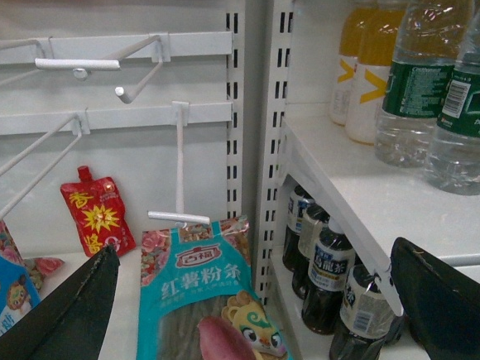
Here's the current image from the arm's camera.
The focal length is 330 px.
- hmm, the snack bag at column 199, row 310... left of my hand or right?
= left
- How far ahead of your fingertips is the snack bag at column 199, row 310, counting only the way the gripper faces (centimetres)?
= 22.5
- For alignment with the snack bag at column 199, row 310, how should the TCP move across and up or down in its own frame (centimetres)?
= left: 3.7 / down: 30.2
